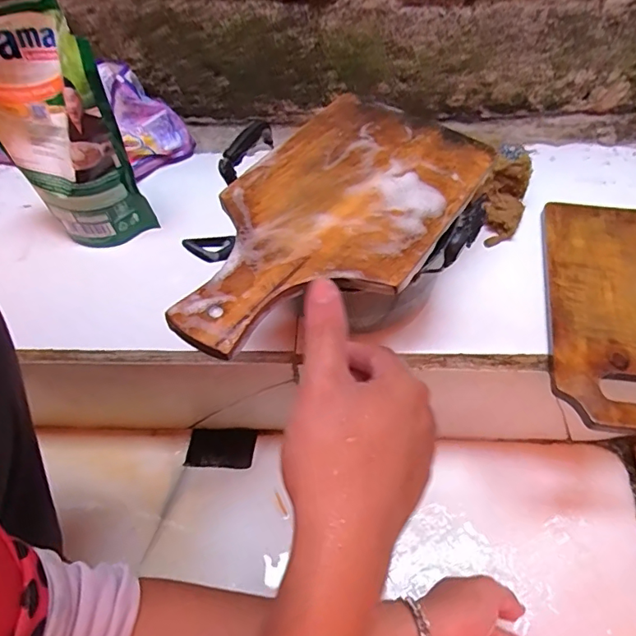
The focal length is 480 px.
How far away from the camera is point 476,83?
0.555 metres

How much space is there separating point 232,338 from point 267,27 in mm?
392

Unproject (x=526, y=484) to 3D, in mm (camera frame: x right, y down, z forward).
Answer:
(250, 200, 559)

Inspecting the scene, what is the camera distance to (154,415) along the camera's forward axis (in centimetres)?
60.4

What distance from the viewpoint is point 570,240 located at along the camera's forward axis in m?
0.470

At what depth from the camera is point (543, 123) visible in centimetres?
57.5

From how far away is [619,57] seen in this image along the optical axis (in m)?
0.512

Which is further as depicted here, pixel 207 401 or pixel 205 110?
pixel 205 110

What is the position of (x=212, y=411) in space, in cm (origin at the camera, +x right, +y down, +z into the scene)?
(-12.3, 11.1, 57.6)

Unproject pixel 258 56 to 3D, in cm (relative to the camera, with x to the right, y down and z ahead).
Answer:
(-6.6, -29.5, 55.8)

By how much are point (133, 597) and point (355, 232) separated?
276 mm

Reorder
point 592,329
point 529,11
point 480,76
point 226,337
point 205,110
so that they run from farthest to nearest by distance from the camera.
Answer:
point 205,110 > point 480,76 > point 529,11 > point 592,329 > point 226,337

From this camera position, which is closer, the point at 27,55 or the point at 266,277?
the point at 266,277

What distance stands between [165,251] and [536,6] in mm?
463

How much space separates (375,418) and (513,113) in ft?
1.647

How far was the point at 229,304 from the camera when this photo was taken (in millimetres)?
322

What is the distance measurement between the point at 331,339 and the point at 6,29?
0.373m

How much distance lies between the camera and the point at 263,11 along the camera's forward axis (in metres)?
0.516

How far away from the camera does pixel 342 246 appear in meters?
0.351

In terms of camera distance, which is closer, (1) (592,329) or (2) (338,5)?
(1) (592,329)

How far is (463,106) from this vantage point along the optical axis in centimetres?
57.9

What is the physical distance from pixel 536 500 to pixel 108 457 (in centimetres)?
52.5

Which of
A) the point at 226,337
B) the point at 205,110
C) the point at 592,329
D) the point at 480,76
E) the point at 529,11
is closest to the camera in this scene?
the point at 226,337
